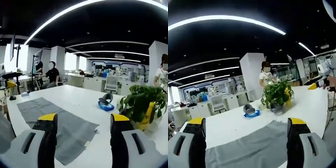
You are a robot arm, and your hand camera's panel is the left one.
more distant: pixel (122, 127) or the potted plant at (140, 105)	the potted plant at (140, 105)
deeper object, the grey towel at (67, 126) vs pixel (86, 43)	pixel (86, 43)
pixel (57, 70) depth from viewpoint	250 centimeters
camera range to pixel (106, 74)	362 centimeters
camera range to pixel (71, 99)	81 centimeters
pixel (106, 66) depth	574 centimeters
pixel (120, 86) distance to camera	262 centimeters
